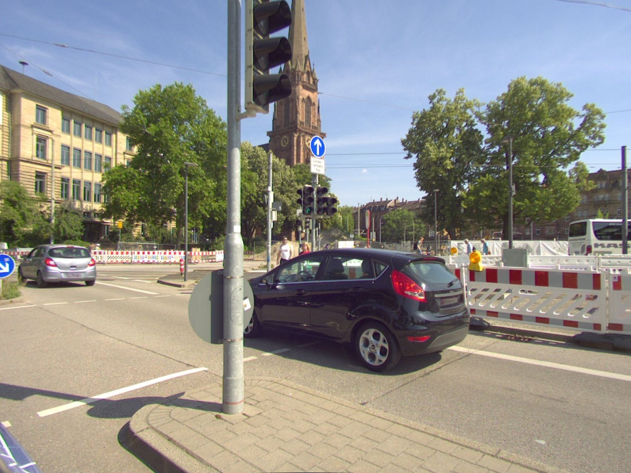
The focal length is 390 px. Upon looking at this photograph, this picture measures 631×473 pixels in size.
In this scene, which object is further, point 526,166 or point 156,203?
point 156,203

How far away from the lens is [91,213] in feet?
186

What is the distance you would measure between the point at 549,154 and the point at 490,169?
6347 mm

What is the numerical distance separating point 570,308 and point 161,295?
1129 centimetres

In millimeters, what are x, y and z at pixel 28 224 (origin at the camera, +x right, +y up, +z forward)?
(-29955, 1226, 40430)

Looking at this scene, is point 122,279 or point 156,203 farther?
point 156,203

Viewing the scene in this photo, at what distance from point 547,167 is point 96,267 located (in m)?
46.3

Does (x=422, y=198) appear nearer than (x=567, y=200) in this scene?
No

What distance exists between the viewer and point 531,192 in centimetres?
4368

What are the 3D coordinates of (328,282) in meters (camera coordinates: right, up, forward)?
(0.17, -0.61, 5.48)

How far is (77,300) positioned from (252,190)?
1582 inches

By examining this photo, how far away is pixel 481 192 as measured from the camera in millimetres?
42864

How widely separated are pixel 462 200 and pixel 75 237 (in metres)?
43.7

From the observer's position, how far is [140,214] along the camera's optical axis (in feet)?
169

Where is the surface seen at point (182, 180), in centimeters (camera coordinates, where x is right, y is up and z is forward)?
(-1489, 607, 4367)

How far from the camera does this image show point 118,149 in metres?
61.0

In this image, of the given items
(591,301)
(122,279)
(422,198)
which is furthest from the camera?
(422,198)

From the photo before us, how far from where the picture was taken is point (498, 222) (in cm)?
4970

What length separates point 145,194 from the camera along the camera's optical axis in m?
44.6

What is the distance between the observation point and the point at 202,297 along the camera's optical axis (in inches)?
456

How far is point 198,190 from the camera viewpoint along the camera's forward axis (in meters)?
44.0

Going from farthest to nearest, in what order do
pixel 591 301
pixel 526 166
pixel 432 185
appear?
pixel 432 185, pixel 526 166, pixel 591 301

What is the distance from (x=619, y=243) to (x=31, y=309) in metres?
30.2
